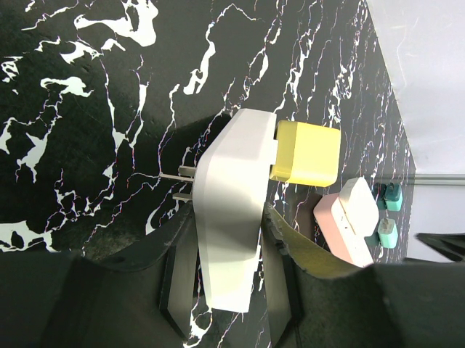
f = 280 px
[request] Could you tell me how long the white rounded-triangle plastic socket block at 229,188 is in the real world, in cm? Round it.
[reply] 14 centimetres.
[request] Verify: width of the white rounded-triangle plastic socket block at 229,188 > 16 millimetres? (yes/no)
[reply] Yes.
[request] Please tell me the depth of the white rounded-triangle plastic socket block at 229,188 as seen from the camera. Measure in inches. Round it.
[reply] 5 inches.
